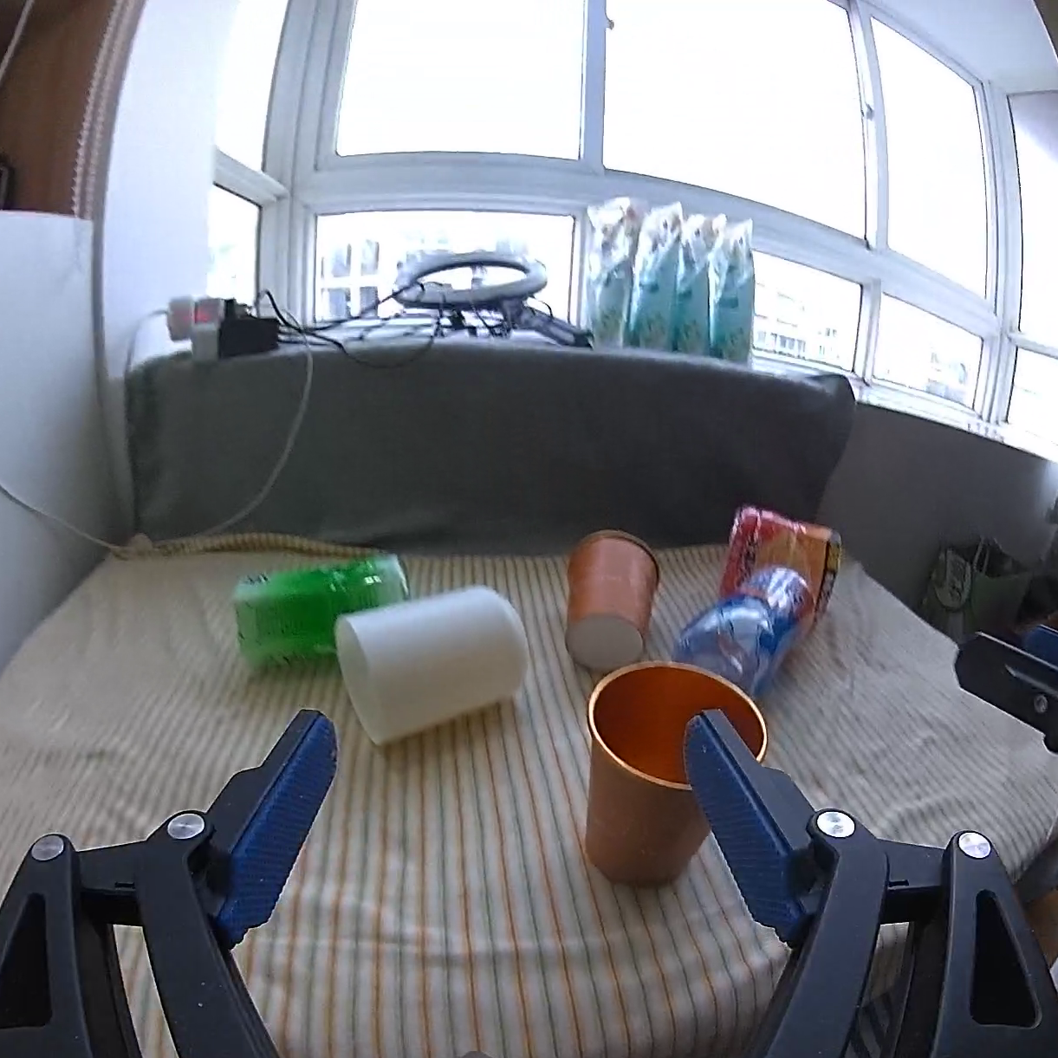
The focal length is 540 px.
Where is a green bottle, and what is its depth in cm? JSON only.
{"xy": [312, 605], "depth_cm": 32.4}
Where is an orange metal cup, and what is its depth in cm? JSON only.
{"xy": [644, 778], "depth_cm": 16.7}
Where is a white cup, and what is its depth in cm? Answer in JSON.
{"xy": [434, 659], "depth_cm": 27.1}
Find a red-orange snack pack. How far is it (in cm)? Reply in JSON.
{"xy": [781, 554], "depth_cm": 39.1}
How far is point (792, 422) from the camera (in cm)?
53.6
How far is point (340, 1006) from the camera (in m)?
0.148
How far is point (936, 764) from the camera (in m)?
0.255
